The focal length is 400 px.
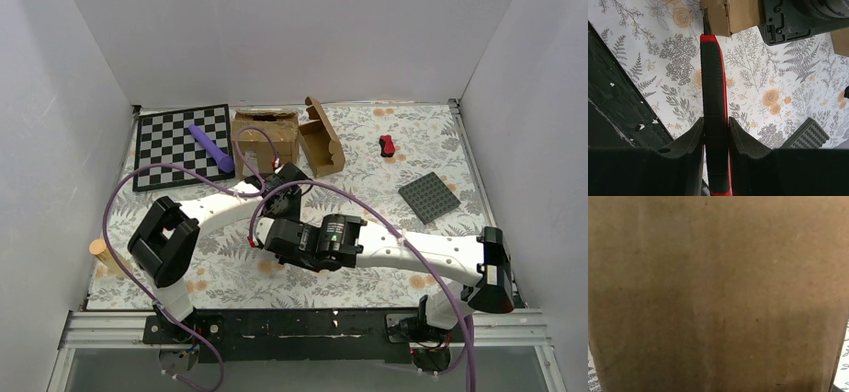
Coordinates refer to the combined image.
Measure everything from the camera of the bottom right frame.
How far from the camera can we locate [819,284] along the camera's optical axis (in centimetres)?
8.6

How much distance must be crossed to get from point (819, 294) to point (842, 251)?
1.1 centimetres

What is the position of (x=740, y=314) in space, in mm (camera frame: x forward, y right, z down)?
(83, 5, 4)

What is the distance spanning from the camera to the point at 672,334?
0.278 ft

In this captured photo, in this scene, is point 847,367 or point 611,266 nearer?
point 611,266

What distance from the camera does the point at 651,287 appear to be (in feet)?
0.270

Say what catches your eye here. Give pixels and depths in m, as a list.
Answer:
- express box [722, 271]: 0.081 m

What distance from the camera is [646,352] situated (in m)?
0.087

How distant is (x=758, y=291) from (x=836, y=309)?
0.067 feet

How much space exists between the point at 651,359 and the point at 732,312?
0.83 inches

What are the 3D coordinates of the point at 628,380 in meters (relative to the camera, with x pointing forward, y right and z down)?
(0.090, -0.021, 0.020)

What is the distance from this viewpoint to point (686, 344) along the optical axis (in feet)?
0.279

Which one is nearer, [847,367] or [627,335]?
[627,335]

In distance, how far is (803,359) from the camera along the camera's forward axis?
0.294 ft

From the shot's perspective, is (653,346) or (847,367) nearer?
(653,346)

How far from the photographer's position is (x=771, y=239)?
0.080m

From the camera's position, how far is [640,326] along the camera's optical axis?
86mm
